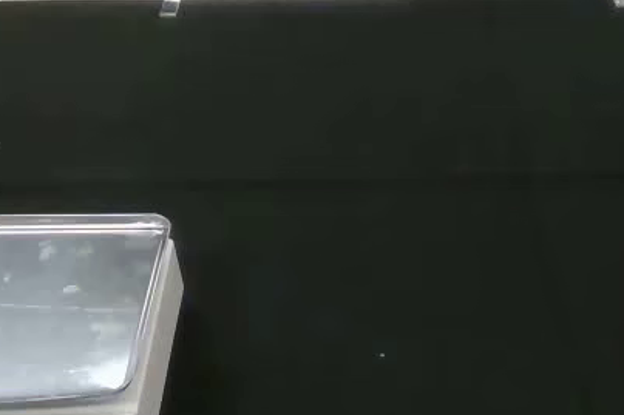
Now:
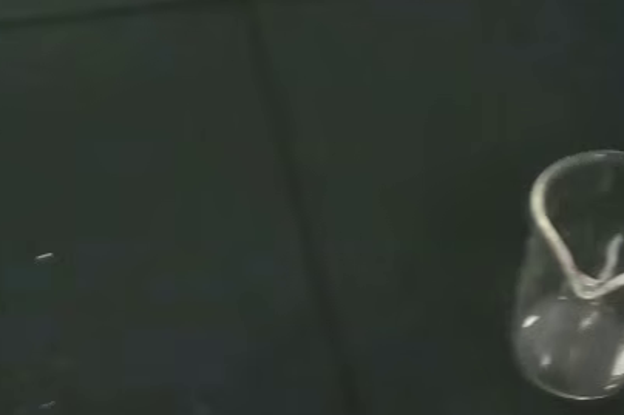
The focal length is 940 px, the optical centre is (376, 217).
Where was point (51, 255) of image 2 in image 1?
[384, 355]
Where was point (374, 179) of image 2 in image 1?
out of view
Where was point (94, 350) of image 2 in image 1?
out of view
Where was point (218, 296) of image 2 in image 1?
[507, 402]
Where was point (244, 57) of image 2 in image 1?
[525, 222]
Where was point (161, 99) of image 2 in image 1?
[462, 247]
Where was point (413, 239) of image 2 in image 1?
out of view
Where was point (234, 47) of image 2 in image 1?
[516, 213]
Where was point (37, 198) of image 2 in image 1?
[374, 310]
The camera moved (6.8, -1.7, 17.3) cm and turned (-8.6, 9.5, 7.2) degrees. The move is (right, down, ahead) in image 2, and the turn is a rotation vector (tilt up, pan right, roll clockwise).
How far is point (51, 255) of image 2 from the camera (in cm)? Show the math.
Match in image 1: (384, 355)
Lens distortion: small
Corrected for the turn = (384, 355) rotated by (8.6, -9.5, -7.2) degrees = (236, 221)
Shift in x = 236 - 51 = 185 px
Pixels from centre = 236 - 376 = -140 px
Depth = (focal length * move right - pixels from centre * move ahead) / shift = (940 * 6.8 - (-140) * 17.3) / 185 = (6392 - (-2422)) / 185 = 8814 / 185 = 47.6 cm
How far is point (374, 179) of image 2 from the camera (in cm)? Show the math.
Match in image 1: out of view, so can't triangulate
Estimated depth: about 52.5 cm
